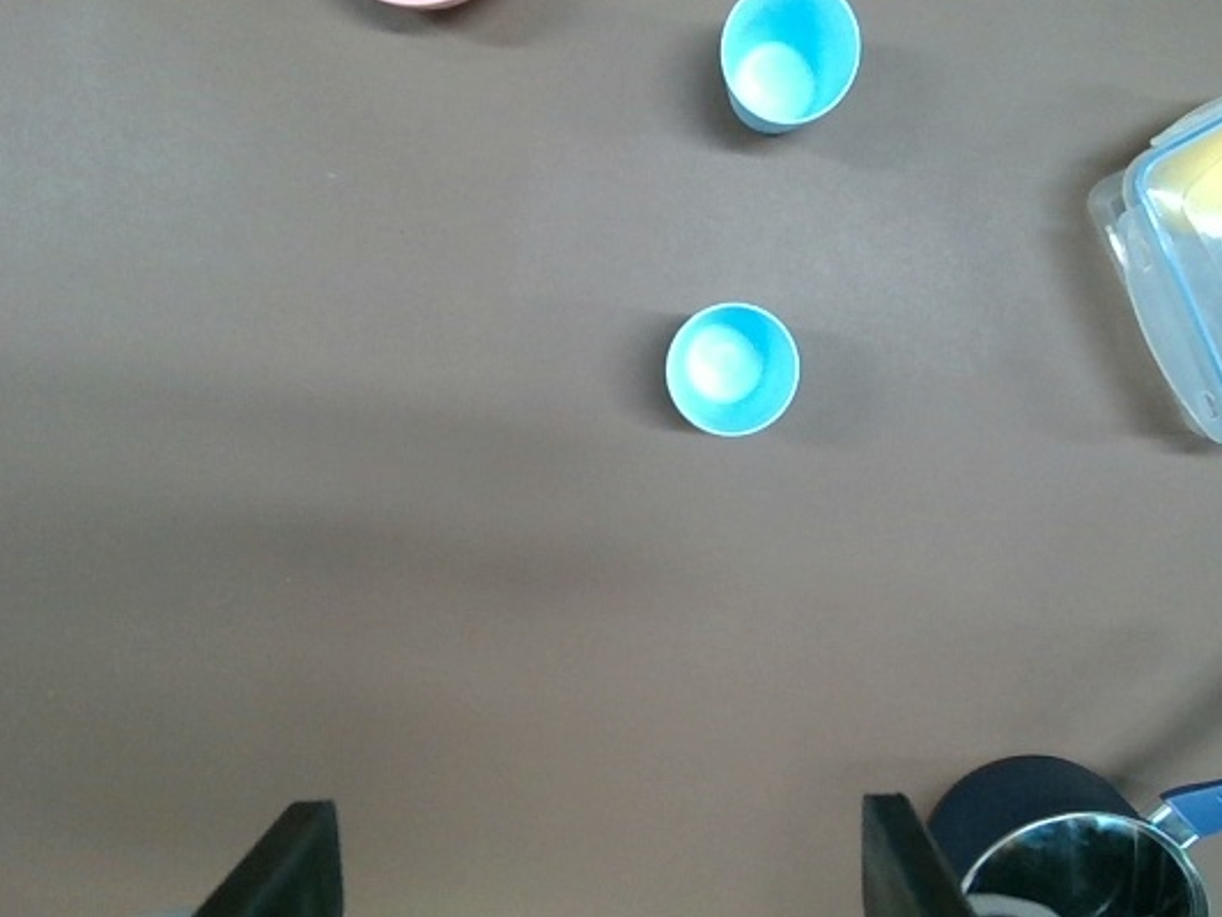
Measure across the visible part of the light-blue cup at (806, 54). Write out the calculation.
True size ≈ 8.0 cm
Endpoints: (722, 54), (860, 54)
Size in pixels = 860 - 722 = 138 px
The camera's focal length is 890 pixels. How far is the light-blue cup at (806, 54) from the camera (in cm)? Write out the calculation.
Depth = focal length · true size / size in pixels = 890 · 8.0 / 138 = 51.6 cm
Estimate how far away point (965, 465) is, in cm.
60.2
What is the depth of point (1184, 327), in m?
0.538
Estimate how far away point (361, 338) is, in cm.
59.3
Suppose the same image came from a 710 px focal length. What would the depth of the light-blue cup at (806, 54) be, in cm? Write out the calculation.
Depth = focal length · true size / size in pixels = 710 · 8.0 / 138 = 41.2 cm
